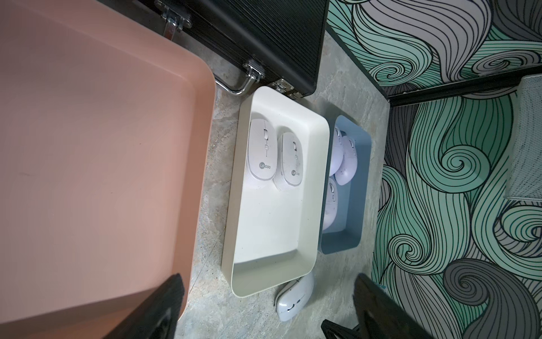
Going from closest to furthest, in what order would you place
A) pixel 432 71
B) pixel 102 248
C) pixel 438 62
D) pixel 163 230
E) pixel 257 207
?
pixel 102 248 → pixel 163 230 → pixel 257 207 → pixel 438 62 → pixel 432 71

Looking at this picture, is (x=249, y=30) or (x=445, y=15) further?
(x=445, y=15)

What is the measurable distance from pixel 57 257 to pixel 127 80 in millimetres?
166

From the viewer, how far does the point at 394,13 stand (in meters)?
0.411

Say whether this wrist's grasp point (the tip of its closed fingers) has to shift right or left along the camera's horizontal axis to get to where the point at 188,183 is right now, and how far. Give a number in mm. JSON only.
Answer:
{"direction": "left", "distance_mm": 94}

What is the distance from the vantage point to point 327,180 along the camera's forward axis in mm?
370

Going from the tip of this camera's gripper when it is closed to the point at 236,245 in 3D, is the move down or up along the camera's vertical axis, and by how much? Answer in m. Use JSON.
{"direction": "down", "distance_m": 0.053}

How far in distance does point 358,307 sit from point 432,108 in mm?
788

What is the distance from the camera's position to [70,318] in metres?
0.176

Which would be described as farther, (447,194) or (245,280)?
(447,194)

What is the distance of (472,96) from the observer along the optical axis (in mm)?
567

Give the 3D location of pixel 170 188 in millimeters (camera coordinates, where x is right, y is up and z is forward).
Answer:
(-115, -17, 224)

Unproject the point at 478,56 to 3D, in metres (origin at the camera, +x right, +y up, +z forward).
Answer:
(0.534, 0.278, 0.482)

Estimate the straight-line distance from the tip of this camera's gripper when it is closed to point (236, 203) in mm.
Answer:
167

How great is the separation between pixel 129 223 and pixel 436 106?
0.860m

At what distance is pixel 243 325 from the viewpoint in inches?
12.18

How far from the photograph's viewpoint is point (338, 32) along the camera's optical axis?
0.467 metres

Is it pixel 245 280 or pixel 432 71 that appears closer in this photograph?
pixel 245 280

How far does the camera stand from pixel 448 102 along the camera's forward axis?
0.604 meters

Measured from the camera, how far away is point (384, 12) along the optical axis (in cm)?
41.0

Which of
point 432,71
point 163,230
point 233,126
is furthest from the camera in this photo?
point 432,71

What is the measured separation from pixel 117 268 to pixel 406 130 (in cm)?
84.4

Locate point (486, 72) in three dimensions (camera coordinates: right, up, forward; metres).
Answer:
(0.610, 0.262, 0.528)

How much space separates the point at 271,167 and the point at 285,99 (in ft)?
0.325

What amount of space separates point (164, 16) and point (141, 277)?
0.257 m

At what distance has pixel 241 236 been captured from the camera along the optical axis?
0.296 meters

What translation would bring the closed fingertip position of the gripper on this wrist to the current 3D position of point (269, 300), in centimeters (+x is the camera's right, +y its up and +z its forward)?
(0.3, -16.6, 24.9)
